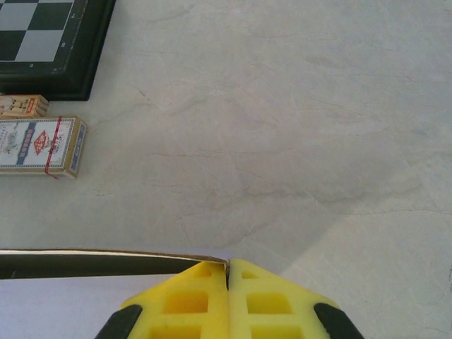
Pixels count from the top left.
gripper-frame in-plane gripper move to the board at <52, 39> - 0.175 metres left, then 0.069 metres up.
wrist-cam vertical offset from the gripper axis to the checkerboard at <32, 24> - 0.083 metres up.
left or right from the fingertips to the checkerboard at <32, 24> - Left.
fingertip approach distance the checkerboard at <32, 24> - 0.258 metres.
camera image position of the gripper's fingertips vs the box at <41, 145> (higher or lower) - Lower.
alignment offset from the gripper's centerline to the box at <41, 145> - 0.174 metres left, then 0.021 metres down.
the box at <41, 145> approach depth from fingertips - 0.175 metres.
